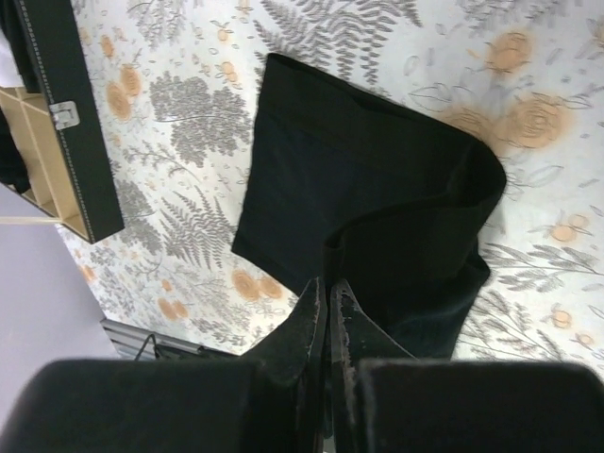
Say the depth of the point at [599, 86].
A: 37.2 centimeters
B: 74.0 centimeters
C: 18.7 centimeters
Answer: C
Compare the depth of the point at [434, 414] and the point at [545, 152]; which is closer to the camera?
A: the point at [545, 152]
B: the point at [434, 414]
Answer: B
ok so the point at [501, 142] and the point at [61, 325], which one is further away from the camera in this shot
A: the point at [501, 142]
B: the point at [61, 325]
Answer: B
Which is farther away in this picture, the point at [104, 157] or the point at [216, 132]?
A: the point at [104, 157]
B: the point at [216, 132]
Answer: A
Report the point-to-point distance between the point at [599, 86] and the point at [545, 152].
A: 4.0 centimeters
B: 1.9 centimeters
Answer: A
